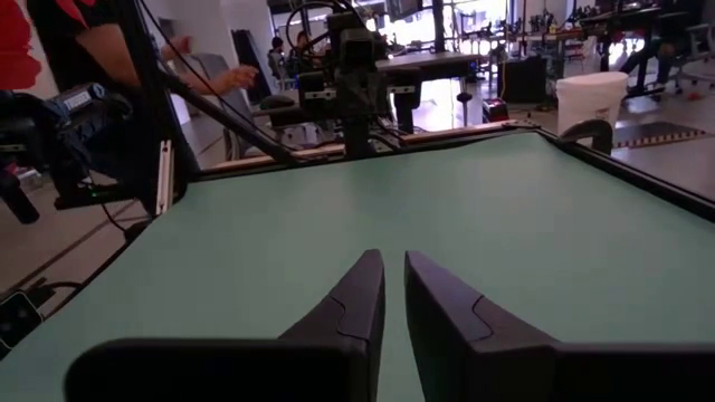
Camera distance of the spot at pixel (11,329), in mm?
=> 354 millimeters
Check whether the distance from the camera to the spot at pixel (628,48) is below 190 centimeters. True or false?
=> False
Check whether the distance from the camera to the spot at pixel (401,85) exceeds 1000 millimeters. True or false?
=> False
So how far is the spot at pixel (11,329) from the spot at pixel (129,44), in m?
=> 0.499 meters
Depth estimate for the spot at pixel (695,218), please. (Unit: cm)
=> 39.2 centimeters
